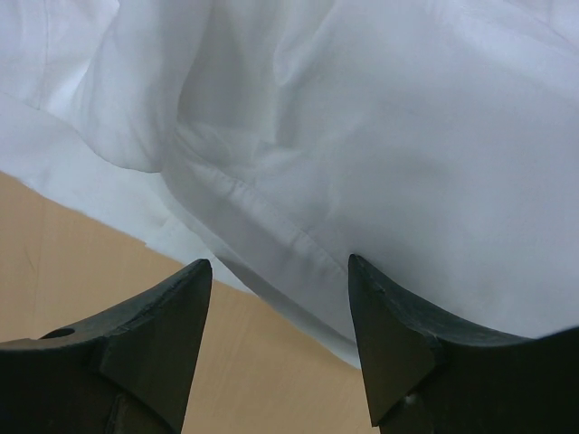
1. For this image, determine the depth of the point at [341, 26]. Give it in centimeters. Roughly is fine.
11cm.
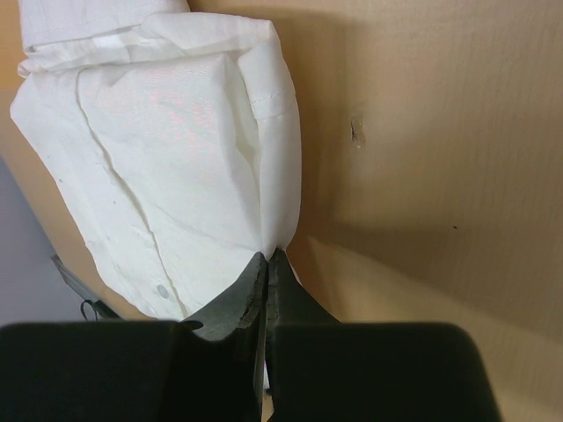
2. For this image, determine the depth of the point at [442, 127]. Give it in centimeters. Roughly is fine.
10cm.
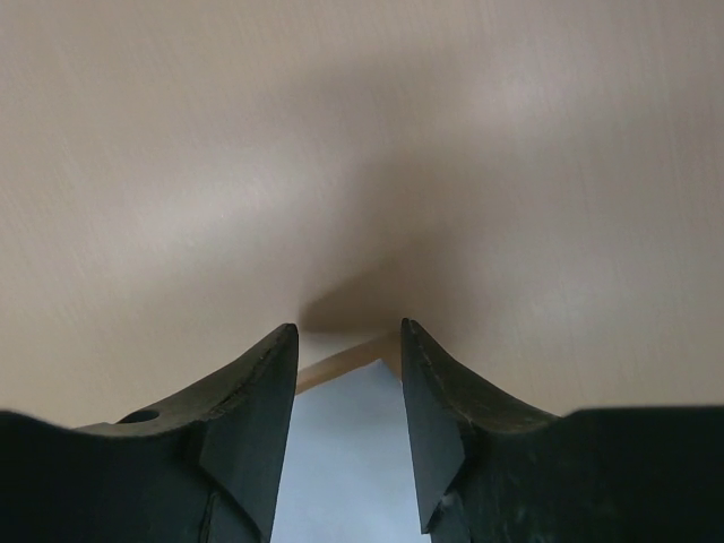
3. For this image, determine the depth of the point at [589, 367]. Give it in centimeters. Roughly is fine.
15cm.
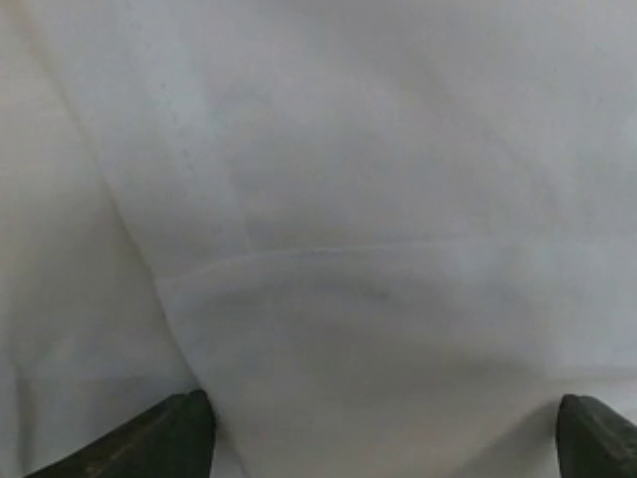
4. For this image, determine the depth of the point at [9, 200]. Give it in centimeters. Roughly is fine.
13cm.
